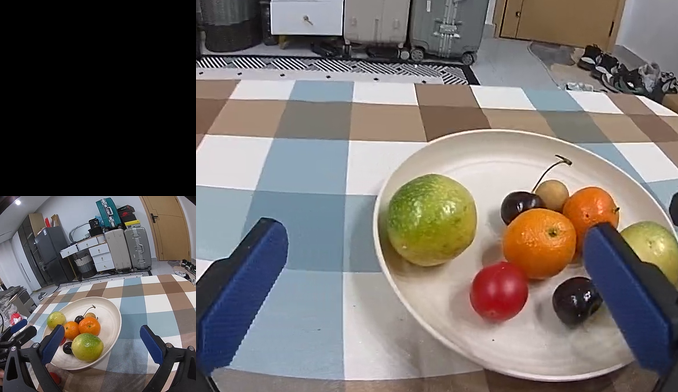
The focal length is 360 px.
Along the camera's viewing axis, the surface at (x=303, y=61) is 1.44 meters out.
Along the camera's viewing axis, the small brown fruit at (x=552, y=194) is 0.23 meters out.
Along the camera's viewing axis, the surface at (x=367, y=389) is 0.15 meters out.
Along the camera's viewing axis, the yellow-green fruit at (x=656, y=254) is 0.16 meters out.
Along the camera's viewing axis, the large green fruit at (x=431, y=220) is 0.17 meters out.
